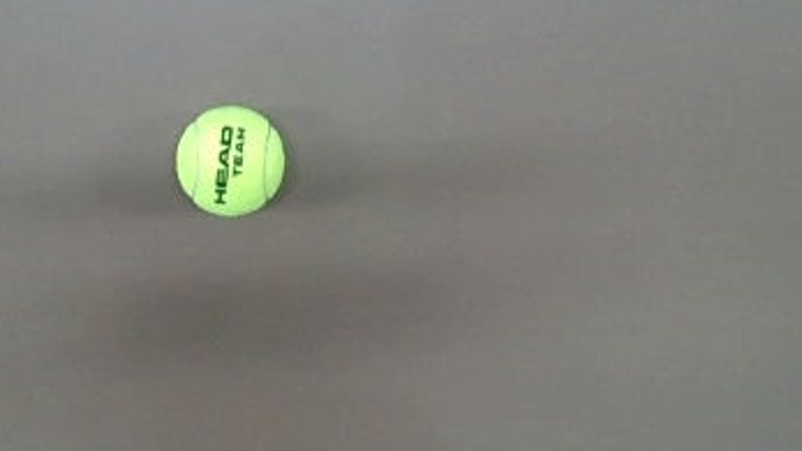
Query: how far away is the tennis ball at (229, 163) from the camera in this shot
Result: It's about 52.0 cm away.
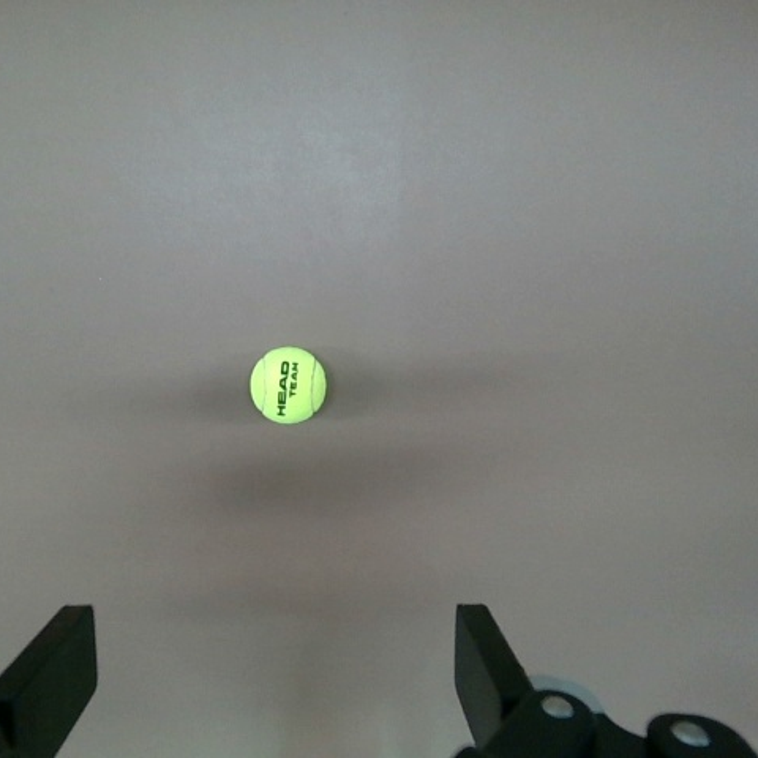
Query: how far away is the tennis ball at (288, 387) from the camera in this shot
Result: It's about 50.8 cm away.
